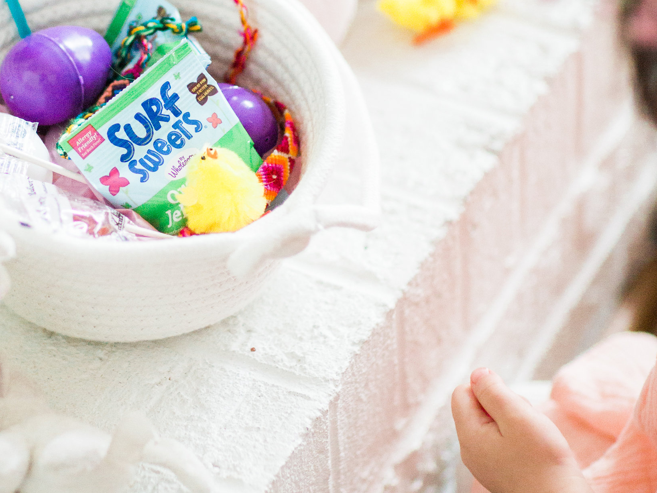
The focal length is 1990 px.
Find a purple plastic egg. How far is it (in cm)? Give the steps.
Position in the image: (55, 74)
Opposite edges: (5, 101), (108, 46)
Apparent size = √((108 - 5)² + (101 - 46)²) = 117 px
Real size ≈ 5.5 cm
Distance from the camera = focal length · real size / apparent size = 1990 · 5.5 / 117 = 93.5 cm
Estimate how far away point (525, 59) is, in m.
1.07
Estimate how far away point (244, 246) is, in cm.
84.5
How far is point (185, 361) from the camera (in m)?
0.92
